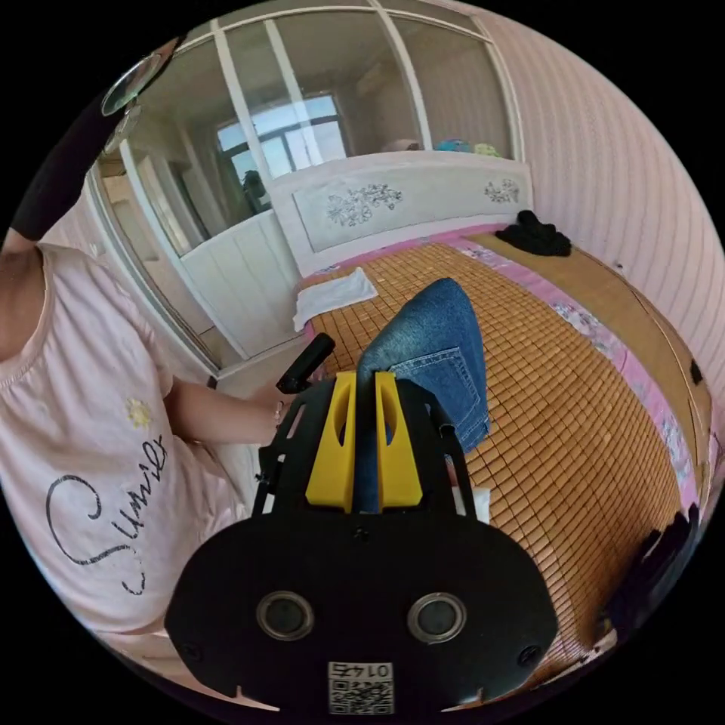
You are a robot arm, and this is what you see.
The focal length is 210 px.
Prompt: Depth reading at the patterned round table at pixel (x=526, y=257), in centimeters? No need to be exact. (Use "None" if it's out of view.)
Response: None

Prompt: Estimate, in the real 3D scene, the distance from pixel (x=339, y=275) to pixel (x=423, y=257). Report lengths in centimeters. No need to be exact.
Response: Estimated: 43 cm.

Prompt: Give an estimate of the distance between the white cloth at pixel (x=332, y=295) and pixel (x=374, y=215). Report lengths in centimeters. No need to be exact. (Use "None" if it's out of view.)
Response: Somewhere around 55 cm.

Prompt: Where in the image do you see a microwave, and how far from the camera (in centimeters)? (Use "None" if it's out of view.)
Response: None

